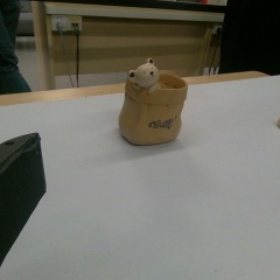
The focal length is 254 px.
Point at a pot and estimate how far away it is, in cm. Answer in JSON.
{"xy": [153, 109], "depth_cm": 30.1}
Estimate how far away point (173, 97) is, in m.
0.301
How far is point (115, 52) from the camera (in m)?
1.696
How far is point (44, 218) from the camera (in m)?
0.217
